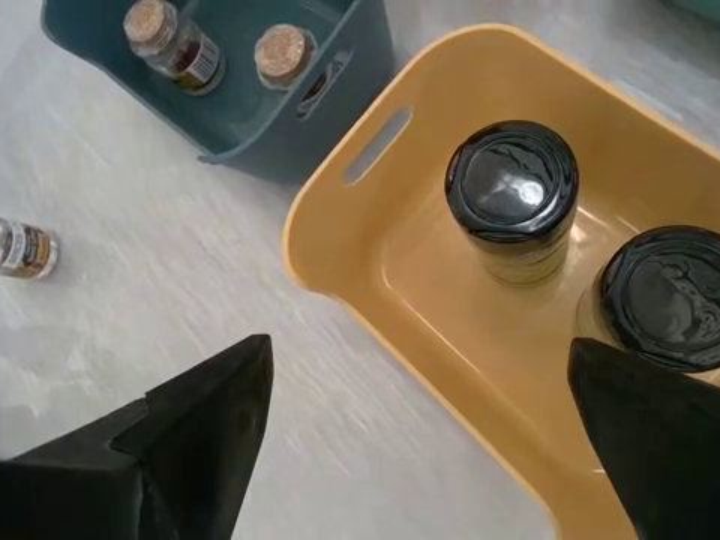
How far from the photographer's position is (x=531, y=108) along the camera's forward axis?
0.748 feet

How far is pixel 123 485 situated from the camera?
0.181 feet

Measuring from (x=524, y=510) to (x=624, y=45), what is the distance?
252mm

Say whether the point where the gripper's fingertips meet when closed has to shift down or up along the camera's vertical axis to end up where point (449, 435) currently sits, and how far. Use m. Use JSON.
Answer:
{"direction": "down", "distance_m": 0.068}

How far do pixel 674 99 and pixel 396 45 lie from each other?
0.536ft

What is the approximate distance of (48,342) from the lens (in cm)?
36.7

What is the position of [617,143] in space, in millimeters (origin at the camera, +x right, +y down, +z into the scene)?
(106, -52, 197)

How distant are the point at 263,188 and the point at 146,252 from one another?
100 mm

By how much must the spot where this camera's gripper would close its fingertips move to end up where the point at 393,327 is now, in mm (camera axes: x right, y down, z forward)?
(3, 10, 135)

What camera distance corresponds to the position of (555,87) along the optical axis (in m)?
0.201

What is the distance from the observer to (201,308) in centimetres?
32.4

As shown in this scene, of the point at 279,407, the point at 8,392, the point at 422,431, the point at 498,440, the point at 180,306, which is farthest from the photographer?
the point at 8,392

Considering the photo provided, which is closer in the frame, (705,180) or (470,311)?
(705,180)

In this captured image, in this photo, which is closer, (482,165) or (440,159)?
(482,165)

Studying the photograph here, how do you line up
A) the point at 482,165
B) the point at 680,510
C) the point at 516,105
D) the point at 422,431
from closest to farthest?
1. the point at 680,510
2. the point at 482,165
3. the point at 516,105
4. the point at 422,431

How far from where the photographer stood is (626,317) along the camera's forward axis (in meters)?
0.139

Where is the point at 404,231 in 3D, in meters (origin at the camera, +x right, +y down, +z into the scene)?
(0.025, -0.022, 0.275)

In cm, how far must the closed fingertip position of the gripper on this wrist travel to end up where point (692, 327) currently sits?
8.2

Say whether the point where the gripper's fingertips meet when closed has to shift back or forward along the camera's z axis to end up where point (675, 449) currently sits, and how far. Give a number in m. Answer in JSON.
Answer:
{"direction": "back", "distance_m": 0.037}

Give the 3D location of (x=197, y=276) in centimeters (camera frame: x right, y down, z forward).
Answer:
(-10.9, 0.5, 33.0)

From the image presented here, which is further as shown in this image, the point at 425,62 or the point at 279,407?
the point at 279,407

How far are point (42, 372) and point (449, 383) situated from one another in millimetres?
309

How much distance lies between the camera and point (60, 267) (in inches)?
14.79

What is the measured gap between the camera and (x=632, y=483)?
0.082 meters

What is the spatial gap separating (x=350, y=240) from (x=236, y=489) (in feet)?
0.588

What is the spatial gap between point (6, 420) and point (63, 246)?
0.446 ft

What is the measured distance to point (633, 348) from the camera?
13.9 cm
